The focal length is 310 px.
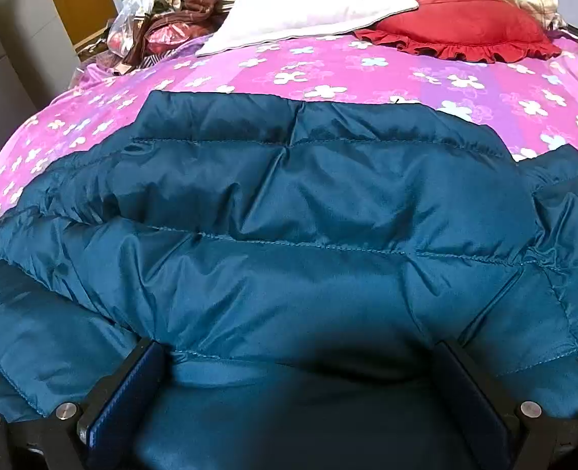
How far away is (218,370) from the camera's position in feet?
0.344

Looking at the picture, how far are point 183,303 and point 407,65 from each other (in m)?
0.398

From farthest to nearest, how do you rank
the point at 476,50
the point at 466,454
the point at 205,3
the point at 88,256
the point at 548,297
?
the point at 205,3
the point at 476,50
the point at 88,256
the point at 548,297
the point at 466,454

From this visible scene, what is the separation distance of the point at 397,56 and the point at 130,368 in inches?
18.14

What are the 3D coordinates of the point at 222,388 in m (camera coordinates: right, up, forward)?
(-0.024, -0.054, 0.101)

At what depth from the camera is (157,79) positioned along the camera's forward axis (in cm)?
51.3

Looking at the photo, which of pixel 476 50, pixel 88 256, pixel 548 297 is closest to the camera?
pixel 548 297

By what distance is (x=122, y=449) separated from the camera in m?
0.067

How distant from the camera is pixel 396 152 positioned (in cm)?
12.1

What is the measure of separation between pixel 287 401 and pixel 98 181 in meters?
0.133

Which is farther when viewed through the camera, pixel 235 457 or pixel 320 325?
pixel 320 325

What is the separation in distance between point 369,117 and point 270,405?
0.126 meters

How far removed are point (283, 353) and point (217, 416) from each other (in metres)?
0.032

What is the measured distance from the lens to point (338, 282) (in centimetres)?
10.7

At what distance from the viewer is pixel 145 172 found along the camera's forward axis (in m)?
0.127

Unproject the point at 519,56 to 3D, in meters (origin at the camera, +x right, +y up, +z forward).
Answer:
(0.374, 0.302, 0.349)

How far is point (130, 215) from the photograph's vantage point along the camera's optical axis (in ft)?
0.430

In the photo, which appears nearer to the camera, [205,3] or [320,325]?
[320,325]

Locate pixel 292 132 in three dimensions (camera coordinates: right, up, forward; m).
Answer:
(0.002, 0.047, 0.138)

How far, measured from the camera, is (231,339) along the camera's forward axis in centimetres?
10.5

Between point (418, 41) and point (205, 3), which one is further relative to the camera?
point (205, 3)

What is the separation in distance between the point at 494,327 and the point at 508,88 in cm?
35.4

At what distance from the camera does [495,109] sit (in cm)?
26.2
